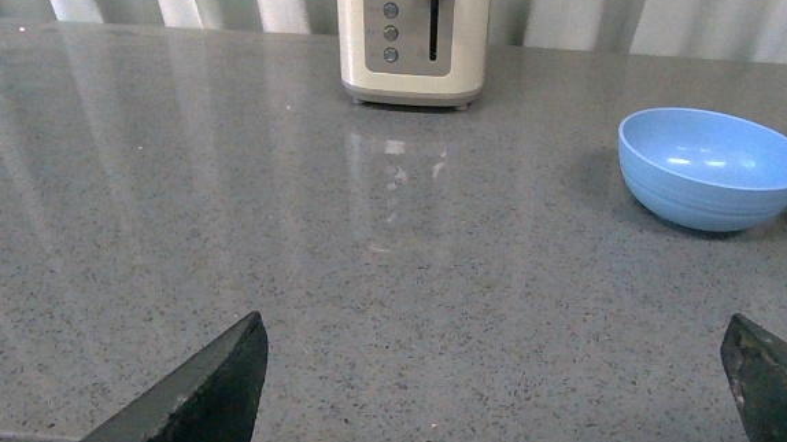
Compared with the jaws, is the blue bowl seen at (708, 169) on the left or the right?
Right
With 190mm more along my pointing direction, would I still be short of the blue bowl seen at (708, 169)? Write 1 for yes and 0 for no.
1
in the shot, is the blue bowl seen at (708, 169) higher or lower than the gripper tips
Higher
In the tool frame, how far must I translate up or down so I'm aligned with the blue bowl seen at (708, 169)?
Down 123mm
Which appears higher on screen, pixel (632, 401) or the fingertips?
The fingertips
